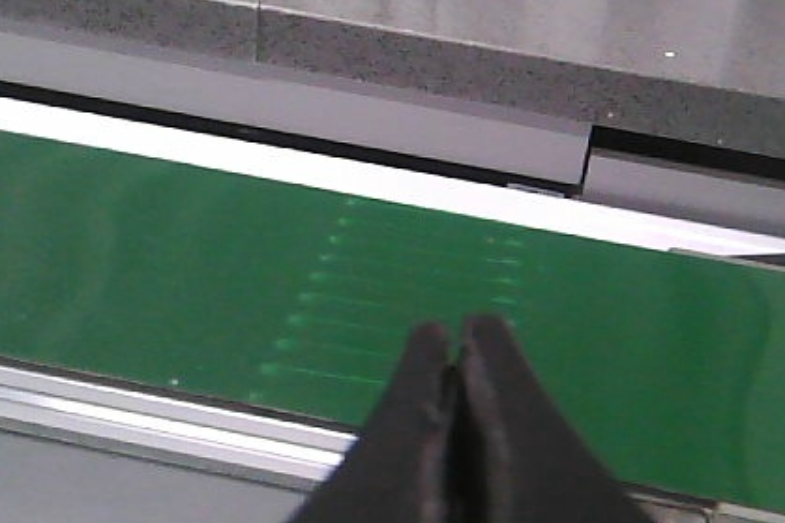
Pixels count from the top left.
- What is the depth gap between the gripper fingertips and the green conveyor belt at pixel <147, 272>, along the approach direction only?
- 208 mm
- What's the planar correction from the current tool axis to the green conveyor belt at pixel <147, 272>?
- 118 mm left / 97 mm down
